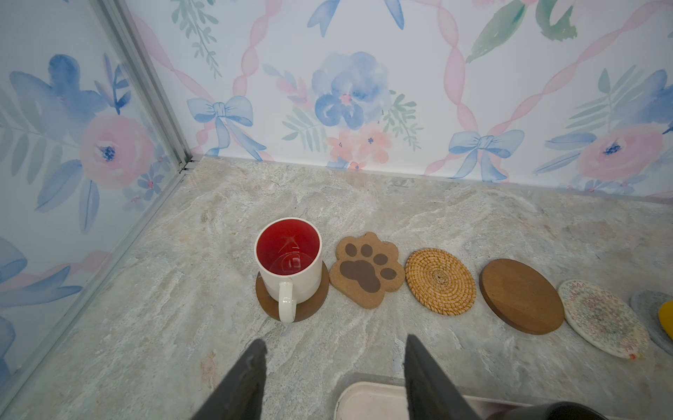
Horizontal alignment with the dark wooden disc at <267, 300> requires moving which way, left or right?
left
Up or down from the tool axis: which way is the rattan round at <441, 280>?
down
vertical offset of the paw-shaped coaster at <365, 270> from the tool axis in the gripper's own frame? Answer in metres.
down: 0.152 m
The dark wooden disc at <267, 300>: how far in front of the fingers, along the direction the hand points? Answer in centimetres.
18.5 cm
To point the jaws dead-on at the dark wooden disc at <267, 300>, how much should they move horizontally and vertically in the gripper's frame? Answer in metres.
left: 0.086 m, then down: 0.160 m
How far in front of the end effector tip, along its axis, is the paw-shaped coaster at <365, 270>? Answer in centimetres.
23.4 cm
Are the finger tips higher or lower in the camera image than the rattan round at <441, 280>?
lower
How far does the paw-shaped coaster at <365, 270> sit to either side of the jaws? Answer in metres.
right: 0.058 m
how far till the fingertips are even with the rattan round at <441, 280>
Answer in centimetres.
22.2 cm
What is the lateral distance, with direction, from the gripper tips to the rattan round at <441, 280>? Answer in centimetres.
right: 17.5 cm
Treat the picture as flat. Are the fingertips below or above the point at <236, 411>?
above
